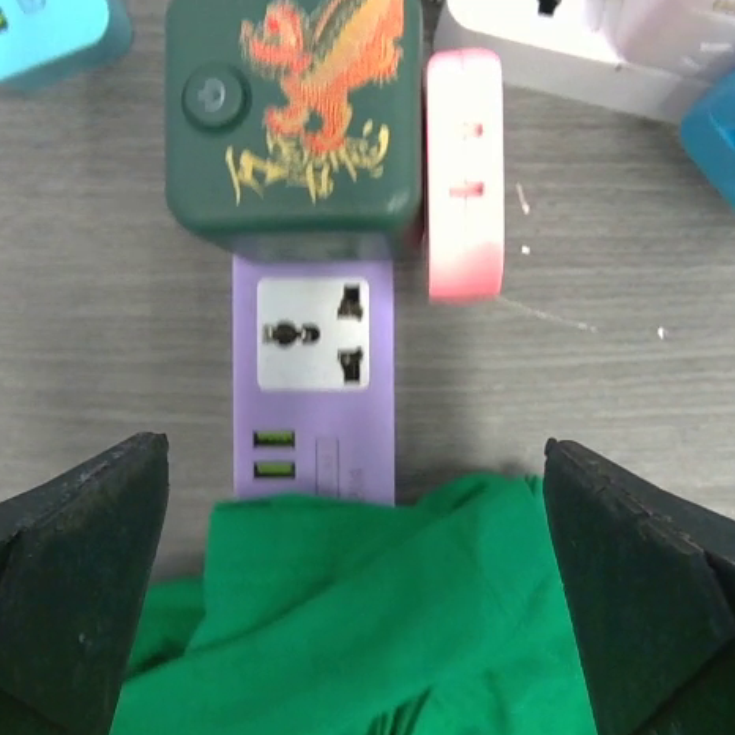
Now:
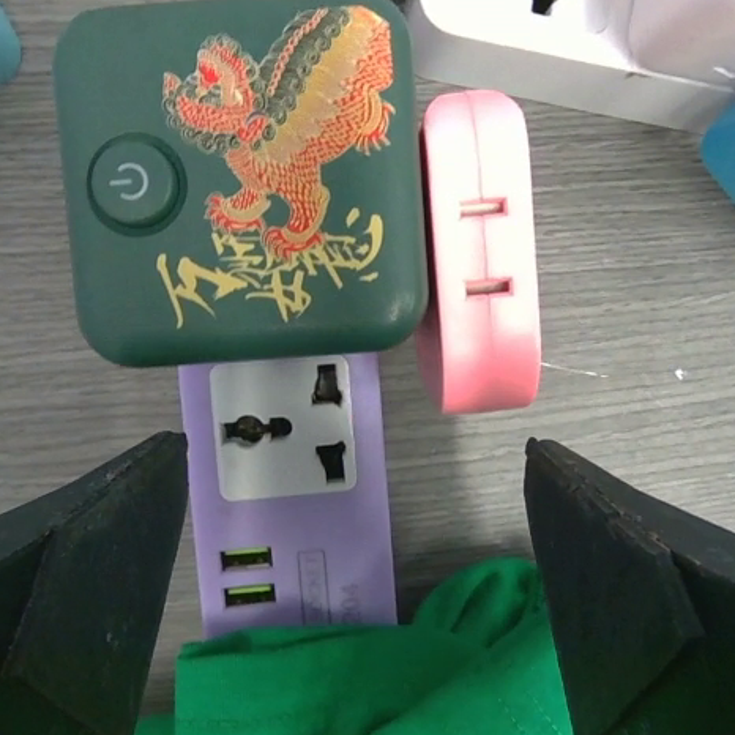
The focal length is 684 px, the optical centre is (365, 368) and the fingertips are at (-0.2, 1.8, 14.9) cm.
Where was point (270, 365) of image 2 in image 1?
[307, 278]
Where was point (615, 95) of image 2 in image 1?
[609, 87]
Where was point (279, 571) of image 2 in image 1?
[300, 452]
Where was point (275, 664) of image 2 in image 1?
[289, 524]
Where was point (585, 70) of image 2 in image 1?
[584, 64]
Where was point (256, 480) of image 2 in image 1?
[287, 375]
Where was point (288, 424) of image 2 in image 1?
[316, 332]
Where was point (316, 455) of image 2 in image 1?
[337, 358]
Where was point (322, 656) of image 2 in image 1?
[330, 521]
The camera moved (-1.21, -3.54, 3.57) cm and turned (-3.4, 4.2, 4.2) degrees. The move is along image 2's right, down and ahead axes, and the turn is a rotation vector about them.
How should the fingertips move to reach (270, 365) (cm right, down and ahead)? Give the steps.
In image 1: (307, 278)
Lens distortion: small
With the camera's turn undone = (307, 278) rotated by (3.4, -4.2, -4.2) degrees = (247, 242)
Shift in y = 242 − 365 = -123 px
Pixels from centre = 242 − 368 = -126 px
Depth = (focal length × move down − pixels from centre × move ahead) / shift = (684 × (-3.54) − (-126) × 3.57) / (-123) = (-2421.36 − (-449.82)) / (-123) = -1971.54 / (-123) = 16.0 cm
Right of the camera = (x − centre x) × depth / focal length = (270 − 365) × 16.0 / 684 = -2.2 cm
Down from the camera = (y − centre y) × depth / focal length = (365 − 368) × 16.0 / 684 = -0.1 cm
From the fingertips = (right, down, depth) − fingertips = (-2.2, -0.1, 16.0) − (-0.2, 1.8, 14.9) = (-2.0, -1.9, 1.1) cm
Between the fingers? no
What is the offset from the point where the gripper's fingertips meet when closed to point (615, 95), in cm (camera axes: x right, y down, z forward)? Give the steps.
In image 1: (609, 87)
Lens distortion: small
With the camera's turn undone = (609, 87) rotated by (3.4, -4.2, -4.2) degrees = (537, 30)
Shift in x = 537 − 615 = -78 px
Pixels from centre = 537 − 365 = 172 px
Depth = (focal length × move right − pixels from centre × move ahead) / shift = (684 × (-1.21) − 172 × 3.57) / (-78) = (-827.64 − 614.04) / (-78) = -1441.68 / (-78) = 18.5 cm
Right of the camera = (x − centre x) × depth / focal length = (615 − 365) × 18.5 / 684 = 6.8 cm
Down from the camera = (y − centre y) × depth / focal length = (95 − 368) × 18.5 / 684 = -7.4 cm
From the fingertips = (right, down, depth) − fingertips = (6.8, -7.4, 18.5) − (-0.2, 1.8, 14.9) = (7.0, -9.2, 3.6) cm
Between the fingers? no
